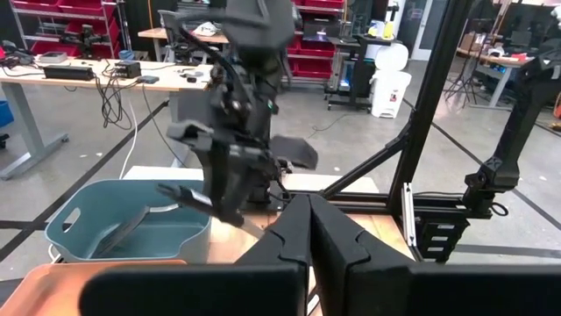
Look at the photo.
Operator: Depth estimate for point (438, 156), please. In m, please. Leave out the unit.
Robot: 3.00
Operator: how far away is point (418, 61) from the camera in this shot
In m, please. Leave out the unit.
Robot: 5.07
Operator: At what distance from the camera does point (348, 132) appear, in m? Leave out the unit.
Robot: 3.38
Operator: Distance of point (274, 231) from the lens, in m? Leave out the unit.
Robot: 0.07
Operator: What's farther from the viewpoint: point (472, 29) or point (485, 154)?
Robot: point (472, 29)
Operator: Estimate depth: point (443, 194). In m, please. Leave out the unit.
Robot: 0.85
Operator: What's the length of the vector from point (348, 132) to point (438, 156), in m? Leave out the unit.
Robot: 1.00
